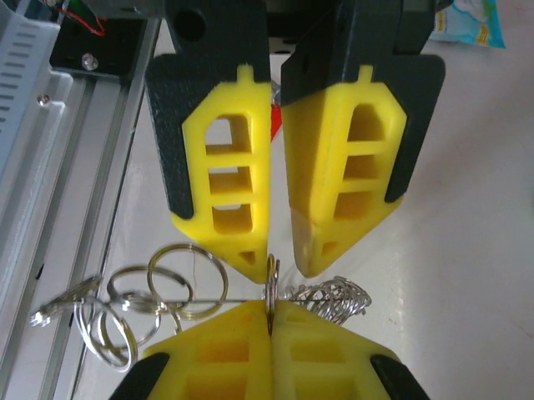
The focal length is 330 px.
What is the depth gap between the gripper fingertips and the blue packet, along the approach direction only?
about 12.9 inches
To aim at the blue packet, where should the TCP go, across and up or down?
8.4 inches right / 3.4 inches up
